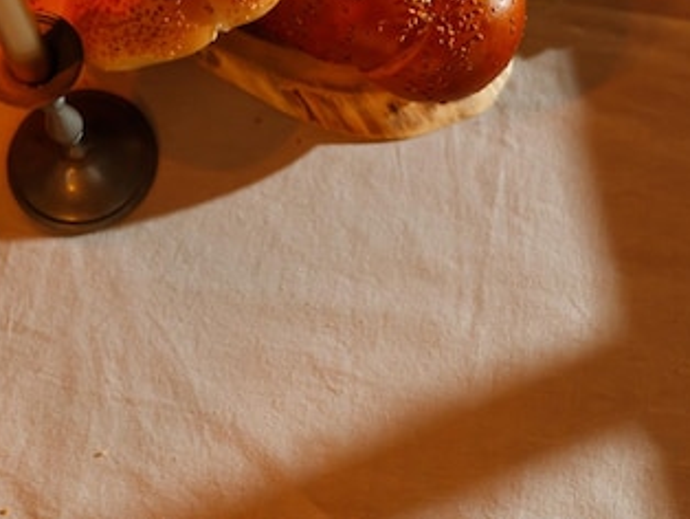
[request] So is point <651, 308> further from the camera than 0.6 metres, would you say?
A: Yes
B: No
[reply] A
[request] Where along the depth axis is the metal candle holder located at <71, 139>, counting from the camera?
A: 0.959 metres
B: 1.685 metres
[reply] A
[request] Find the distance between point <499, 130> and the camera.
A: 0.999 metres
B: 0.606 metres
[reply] A
